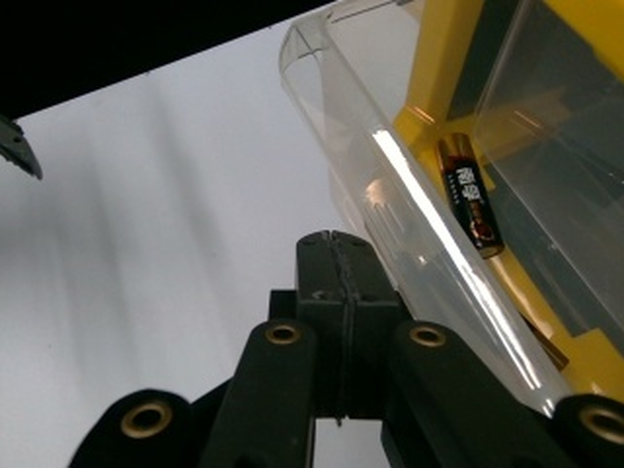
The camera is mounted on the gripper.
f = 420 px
> the depth at the brown-and-black battery at 470,195?
~17.8cm
> Depth of pixel 86,400 from the viewer?
~25.7cm
> Depth-wise, pixel 8,412 or pixel 420,71: which comes first?
pixel 420,71
> Would you say pixel 24,270 sits under 54cm away from the camera?
yes
> What distance separates pixel 281,156 from the camera?
~33.6cm
> Does pixel 494,28 fall at a range of less than 30cm from the camera?
yes
> How far does the camera sit from pixel 234,145?
~34.3cm
